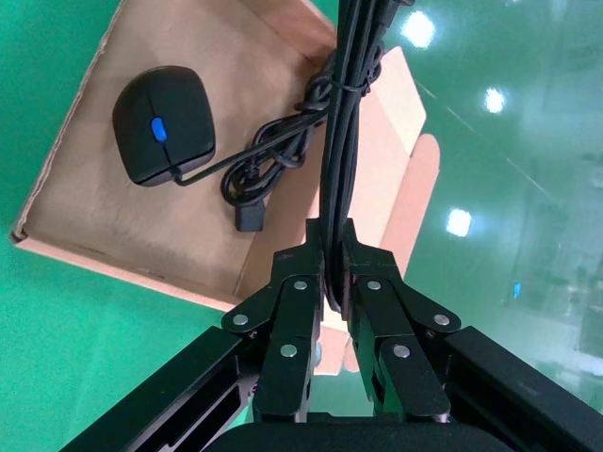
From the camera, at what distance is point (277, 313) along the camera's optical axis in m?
0.10

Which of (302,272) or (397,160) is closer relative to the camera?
(302,272)

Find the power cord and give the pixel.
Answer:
[340, 113]

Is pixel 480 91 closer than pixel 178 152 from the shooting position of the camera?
No

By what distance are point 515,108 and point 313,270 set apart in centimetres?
63.8

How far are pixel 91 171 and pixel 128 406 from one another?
9.16 inches

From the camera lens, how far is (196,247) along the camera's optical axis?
12.73 inches

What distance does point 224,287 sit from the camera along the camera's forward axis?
342mm

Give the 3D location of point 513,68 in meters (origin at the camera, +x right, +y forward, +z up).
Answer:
(0.321, 0.615, 0.238)

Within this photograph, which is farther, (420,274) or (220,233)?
(420,274)

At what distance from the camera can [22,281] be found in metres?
0.26

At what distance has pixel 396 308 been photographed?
104 millimetres

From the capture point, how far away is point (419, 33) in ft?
1.53

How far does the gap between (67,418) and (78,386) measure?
0.074ft

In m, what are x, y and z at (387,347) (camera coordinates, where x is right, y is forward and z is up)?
(0.019, 0.089, -0.027)

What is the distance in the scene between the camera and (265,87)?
0.34 metres

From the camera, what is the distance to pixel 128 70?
27.7 centimetres

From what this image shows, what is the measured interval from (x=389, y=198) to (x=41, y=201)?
0.32m
